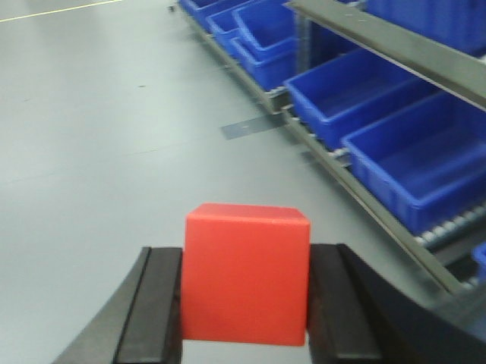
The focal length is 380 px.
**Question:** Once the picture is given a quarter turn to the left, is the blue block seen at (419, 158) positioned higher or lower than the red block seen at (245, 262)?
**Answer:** higher

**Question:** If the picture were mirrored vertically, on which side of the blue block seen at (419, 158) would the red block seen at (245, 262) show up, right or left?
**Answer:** left

